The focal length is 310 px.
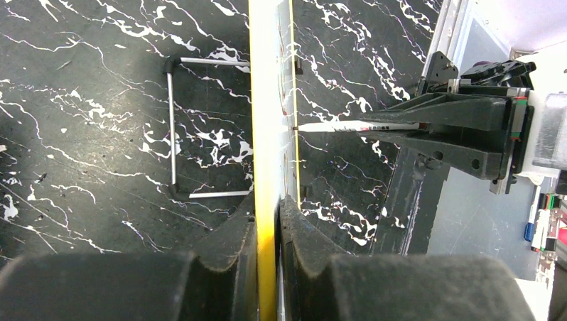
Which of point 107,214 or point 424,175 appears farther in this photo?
point 424,175

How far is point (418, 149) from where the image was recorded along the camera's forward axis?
0.896ft

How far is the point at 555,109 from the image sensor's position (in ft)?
0.581

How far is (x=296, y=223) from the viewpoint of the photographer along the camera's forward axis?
0.098m

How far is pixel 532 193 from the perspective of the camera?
72.5 centimetres

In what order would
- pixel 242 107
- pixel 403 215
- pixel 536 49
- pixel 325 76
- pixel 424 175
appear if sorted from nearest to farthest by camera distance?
pixel 242 107
pixel 325 76
pixel 403 215
pixel 424 175
pixel 536 49

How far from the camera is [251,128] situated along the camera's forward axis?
37.8 cm

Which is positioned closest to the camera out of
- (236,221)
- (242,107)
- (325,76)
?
(236,221)

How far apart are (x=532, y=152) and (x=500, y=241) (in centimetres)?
54.0

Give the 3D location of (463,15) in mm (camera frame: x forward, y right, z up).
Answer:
(634, 368, 296)

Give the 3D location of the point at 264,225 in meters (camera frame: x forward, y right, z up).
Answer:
(0.101, -0.006, -0.021)

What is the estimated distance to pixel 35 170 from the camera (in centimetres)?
26.8

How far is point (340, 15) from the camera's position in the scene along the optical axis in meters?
0.467

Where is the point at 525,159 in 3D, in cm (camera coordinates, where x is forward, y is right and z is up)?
(22.2, 17.2, 0.1)

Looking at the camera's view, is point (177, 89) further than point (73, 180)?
Yes

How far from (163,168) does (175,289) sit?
12.39 inches

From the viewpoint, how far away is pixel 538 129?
20.8 cm

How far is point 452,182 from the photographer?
57.2cm

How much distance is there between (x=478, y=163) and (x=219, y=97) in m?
0.267

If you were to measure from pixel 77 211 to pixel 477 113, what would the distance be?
35.0 centimetres

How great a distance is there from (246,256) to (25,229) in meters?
0.292

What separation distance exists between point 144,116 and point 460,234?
56.8 cm
